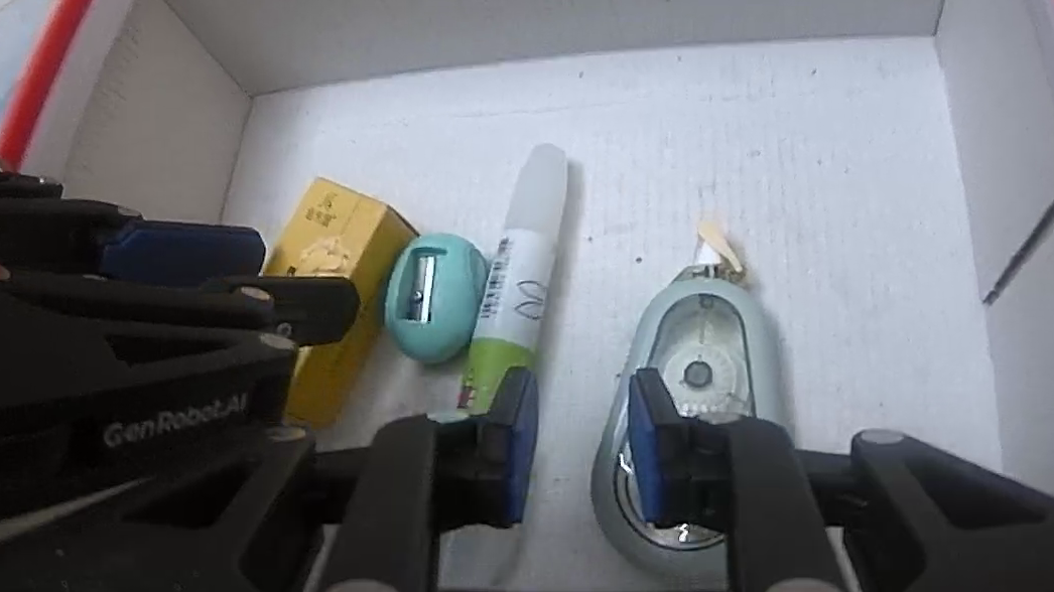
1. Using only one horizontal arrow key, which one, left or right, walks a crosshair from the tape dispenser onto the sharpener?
left
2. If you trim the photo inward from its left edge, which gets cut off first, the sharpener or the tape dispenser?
the sharpener
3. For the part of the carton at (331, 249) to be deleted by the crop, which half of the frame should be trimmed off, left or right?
left
